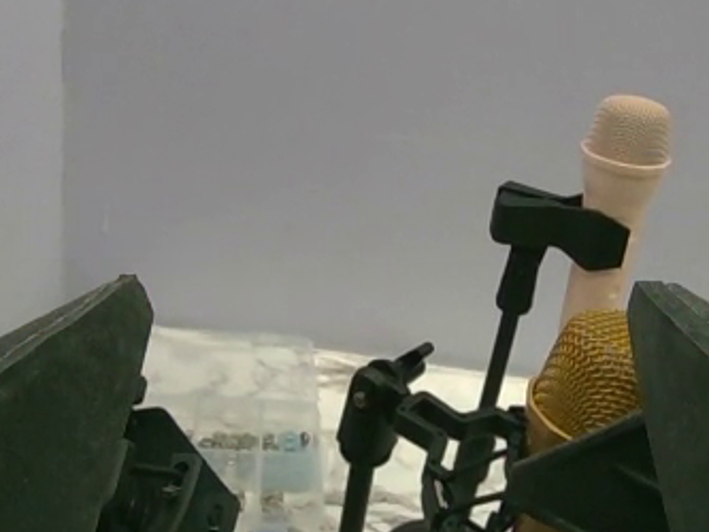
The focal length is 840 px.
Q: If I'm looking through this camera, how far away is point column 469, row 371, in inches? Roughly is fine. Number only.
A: 34
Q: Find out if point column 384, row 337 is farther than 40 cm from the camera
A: yep
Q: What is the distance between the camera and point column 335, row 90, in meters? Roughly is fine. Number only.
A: 0.75
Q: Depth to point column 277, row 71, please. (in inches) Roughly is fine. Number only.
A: 29
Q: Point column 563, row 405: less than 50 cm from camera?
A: yep
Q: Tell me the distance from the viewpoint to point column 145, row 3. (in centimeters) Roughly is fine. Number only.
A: 73
